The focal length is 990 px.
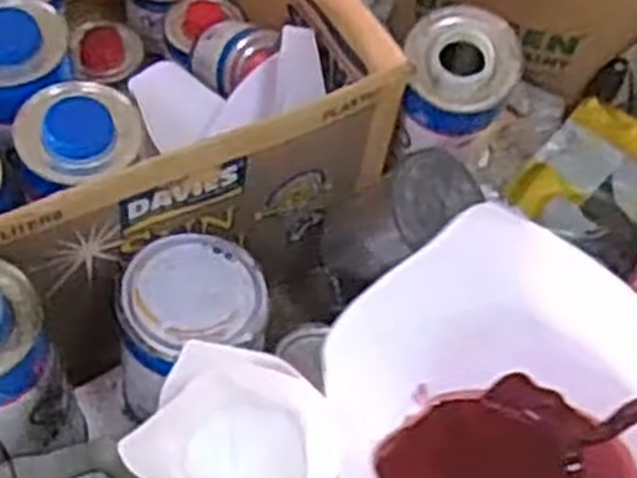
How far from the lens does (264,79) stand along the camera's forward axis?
777 mm

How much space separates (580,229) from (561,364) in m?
0.612

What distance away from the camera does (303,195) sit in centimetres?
75.4

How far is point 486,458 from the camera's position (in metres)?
0.309

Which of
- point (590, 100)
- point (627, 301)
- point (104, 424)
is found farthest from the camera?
point (590, 100)

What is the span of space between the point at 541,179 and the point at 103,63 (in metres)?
0.405

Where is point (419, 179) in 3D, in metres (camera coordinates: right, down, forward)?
(0.071, -0.042, 0.723)

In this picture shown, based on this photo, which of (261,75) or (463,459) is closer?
(463,459)

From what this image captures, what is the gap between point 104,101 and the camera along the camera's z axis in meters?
0.652

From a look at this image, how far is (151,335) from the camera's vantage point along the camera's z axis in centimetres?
65.1

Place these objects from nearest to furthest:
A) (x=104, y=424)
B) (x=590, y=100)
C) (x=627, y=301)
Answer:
(x=627, y=301)
(x=104, y=424)
(x=590, y=100)

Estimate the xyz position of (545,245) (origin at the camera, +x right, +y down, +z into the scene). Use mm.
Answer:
(65, 2, 297)

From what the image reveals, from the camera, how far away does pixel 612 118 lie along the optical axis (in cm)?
95.9

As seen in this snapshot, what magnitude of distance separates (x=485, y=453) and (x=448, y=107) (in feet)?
1.497

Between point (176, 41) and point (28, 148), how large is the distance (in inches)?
11.71

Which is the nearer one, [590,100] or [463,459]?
[463,459]

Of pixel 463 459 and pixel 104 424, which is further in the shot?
pixel 104 424

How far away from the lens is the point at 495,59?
0.742 metres

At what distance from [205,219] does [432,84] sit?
189 millimetres

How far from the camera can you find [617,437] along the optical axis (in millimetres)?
304

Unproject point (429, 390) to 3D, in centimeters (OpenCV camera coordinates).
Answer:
(3.4, 4.7, 31.3)

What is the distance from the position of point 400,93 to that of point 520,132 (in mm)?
256

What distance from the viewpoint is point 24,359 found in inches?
22.22
